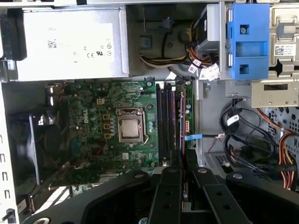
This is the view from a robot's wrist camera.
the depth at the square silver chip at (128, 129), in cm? The camera sees the square silver chip at (128, 129) at a depth of 38.9 cm.
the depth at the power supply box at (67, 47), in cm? The camera sees the power supply box at (67, 47) at a depth of 23.4 cm.
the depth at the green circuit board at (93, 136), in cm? The camera sees the green circuit board at (93, 136) at a depth of 39.5 cm.
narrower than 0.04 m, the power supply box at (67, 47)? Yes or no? no
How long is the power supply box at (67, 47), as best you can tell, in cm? Judging from the image, the power supply box at (67, 47) is about 11.4 cm long.
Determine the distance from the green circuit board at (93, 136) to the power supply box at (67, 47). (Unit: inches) The distance from the green circuit board at (93, 136) to the power supply box at (67, 47) is 8.2 in.
